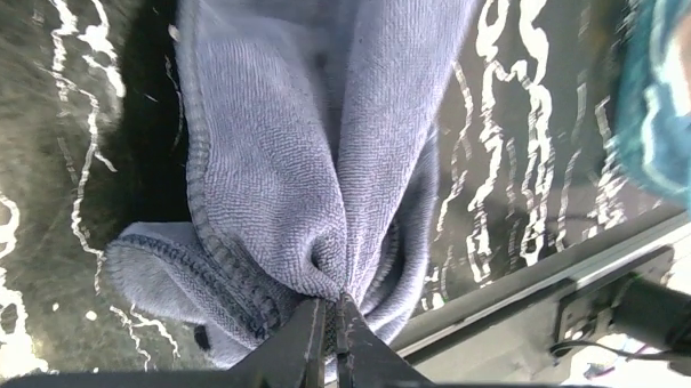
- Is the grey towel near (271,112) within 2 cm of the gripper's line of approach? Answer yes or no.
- no
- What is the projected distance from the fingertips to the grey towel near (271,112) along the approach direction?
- around 5.2 cm
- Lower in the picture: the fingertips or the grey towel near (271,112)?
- the fingertips
